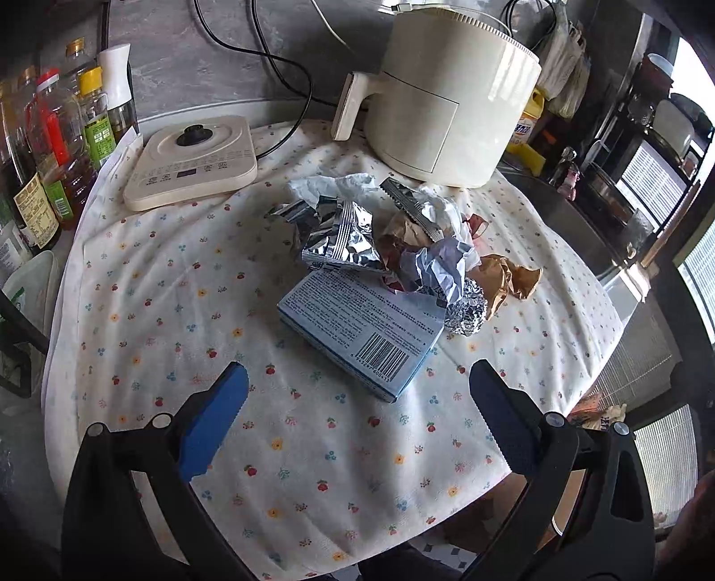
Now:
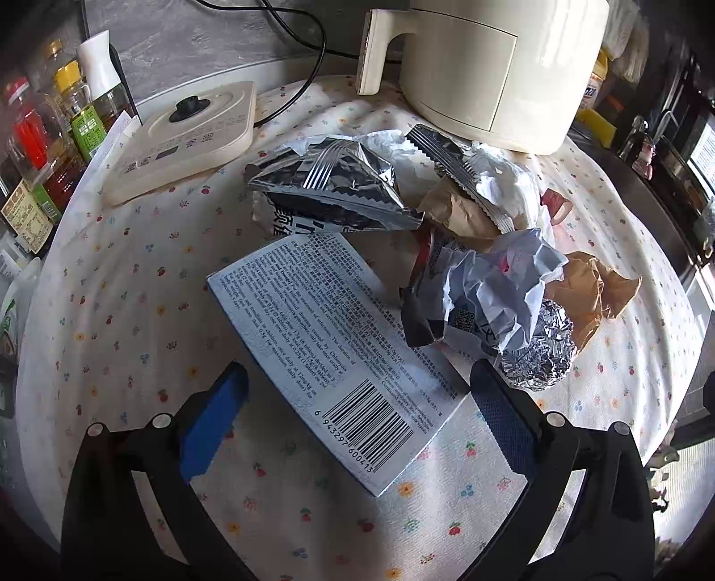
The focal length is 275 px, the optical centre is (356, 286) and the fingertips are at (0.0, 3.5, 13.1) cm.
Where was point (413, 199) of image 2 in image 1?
[380, 222]
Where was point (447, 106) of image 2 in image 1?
[401, 154]
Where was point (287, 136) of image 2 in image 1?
[282, 171]
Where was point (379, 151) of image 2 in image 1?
[355, 190]
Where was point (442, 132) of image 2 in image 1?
[396, 174]
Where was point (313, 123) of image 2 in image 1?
[301, 162]
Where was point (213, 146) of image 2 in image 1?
[229, 174]
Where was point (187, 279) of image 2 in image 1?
[222, 270]
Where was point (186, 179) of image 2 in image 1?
[207, 197]
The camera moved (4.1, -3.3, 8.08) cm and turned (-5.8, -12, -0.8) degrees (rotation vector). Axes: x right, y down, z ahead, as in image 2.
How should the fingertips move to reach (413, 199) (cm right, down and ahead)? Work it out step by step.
Match in image 1: (380, 222)
Lens distortion: too large to triangulate
Depth by eye ≈ 17.4 cm
Right of the camera ≈ 3.7 cm
Down from the camera ≈ -5.8 cm
From the fingertips = (right, down, depth) - fingertips = (3.7, -5.8, 17.4) - (0.0, 3.5, 13.1) = (3.7, -9.3, 4.3) cm
Would the fingertips close on that exact spot? no
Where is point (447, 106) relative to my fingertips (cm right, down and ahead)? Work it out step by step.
Match in image 1: (401, 154)
Lens distortion: too large to triangulate
Depth by eye ≈ 21.7 cm
Right of the camera ≈ 8.9 cm
Down from the camera ≈ -17.6 cm
From the fingertips = (right, down, depth) - fingertips = (8.9, -17.6, 21.7) - (0.0, 3.5, 13.1) = (8.9, -21.1, 8.6) cm
Would the fingertips close on that exact spot? no
